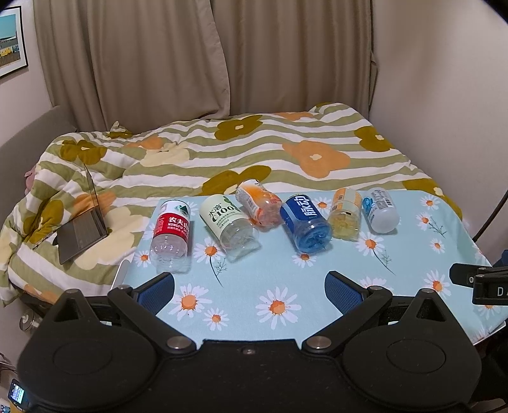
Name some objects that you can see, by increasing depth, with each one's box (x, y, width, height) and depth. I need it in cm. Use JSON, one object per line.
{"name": "blue plastic bottle", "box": [280, 194, 52, 60], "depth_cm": 35.0}
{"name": "white plastic bottle", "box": [150, 199, 40, 65], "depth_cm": 36.1}
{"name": "yellow plastic bottle", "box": [328, 187, 34, 54], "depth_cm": 36.7}
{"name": "white plastic bottle", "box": [362, 187, 38, 47], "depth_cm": 37.2}
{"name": "white plastic bottle", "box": [199, 194, 61, 67], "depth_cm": 37.2}
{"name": "black laptop", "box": [57, 166, 51, 98], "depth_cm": 72.3}
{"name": "striped floral blanket", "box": [0, 104, 460, 201], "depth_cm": 98.5}
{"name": "beige curtain", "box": [212, 0, 159, 117], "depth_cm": 119.3}

